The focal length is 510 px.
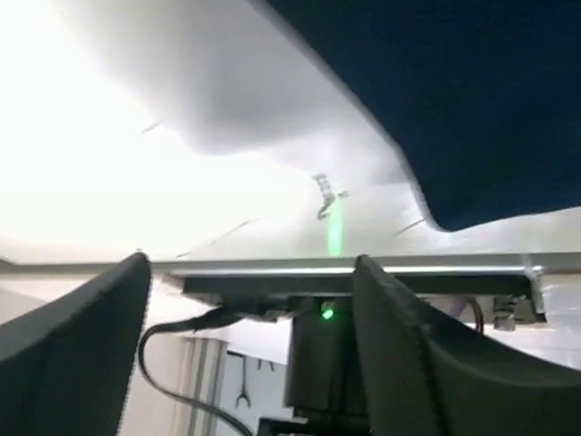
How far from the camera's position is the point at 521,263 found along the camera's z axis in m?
0.225

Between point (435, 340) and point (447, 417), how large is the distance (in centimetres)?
1.8

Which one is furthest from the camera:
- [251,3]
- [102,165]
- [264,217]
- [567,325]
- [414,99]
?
[567,325]

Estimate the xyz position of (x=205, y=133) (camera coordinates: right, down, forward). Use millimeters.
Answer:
(-25, -25, 149)

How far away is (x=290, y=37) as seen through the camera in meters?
0.105

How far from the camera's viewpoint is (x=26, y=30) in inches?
4.40

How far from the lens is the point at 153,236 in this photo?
263 millimetres

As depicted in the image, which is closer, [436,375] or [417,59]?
[436,375]

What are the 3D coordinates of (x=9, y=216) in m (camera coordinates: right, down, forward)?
(-0.145, -0.001, 0.258)

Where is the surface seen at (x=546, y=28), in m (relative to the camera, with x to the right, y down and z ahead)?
(0.047, -0.035, 0.094)

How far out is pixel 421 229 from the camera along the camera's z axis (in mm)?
205

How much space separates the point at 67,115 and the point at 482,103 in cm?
11.4

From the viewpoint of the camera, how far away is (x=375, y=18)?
0.097 meters

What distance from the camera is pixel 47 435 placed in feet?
0.261

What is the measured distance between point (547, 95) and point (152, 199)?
0.489 ft

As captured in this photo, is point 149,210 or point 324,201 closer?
point 324,201

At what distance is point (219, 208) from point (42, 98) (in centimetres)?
8.5

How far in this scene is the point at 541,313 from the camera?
0.284m

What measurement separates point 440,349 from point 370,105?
0.065 m

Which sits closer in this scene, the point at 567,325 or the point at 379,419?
the point at 379,419

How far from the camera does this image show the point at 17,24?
0.110 metres

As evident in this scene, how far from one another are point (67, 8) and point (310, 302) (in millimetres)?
212

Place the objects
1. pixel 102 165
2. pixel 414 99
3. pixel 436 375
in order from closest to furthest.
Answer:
pixel 436 375 < pixel 414 99 < pixel 102 165
